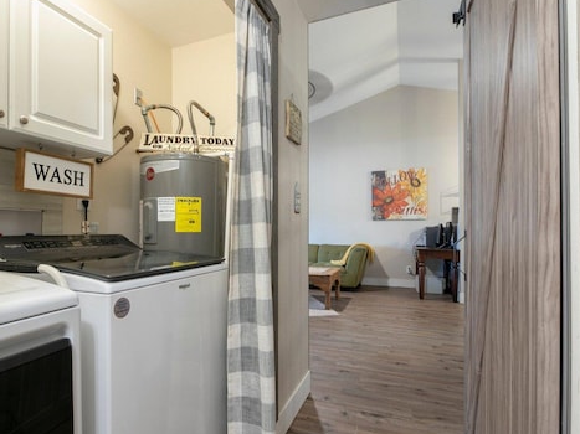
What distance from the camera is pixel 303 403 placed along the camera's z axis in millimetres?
1972

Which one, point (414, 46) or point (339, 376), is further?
point (414, 46)

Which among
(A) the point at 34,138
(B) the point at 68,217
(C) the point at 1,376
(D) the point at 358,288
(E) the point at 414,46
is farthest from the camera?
(D) the point at 358,288

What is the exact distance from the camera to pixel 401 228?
19.0 ft

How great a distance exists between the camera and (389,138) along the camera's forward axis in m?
5.93

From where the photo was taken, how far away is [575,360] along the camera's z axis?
635mm

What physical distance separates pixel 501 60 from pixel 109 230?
6.37ft

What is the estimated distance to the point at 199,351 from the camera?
120cm

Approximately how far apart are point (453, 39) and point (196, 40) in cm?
357

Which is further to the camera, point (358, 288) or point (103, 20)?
point (358, 288)

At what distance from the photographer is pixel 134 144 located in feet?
6.37

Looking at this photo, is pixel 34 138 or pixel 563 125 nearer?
pixel 563 125

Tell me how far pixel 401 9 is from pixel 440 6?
0.38m

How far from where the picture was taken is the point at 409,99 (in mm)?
5862

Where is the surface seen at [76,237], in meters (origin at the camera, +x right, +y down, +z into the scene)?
(-0.98, 0.09, 1.37)

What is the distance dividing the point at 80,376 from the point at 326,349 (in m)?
2.40

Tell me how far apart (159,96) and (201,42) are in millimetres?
498

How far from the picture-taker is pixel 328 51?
4.13m

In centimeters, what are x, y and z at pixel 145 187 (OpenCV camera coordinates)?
(-79, -16, 167)

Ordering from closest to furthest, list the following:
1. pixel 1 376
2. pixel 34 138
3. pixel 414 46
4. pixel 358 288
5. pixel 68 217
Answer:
pixel 1 376, pixel 34 138, pixel 68 217, pixel 414 46, pixel 358 288

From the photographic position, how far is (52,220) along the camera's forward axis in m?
1.43

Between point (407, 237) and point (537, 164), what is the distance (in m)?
5.23

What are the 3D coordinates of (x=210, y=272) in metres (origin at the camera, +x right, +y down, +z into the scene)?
(-0.33, 0.23, 1.29)
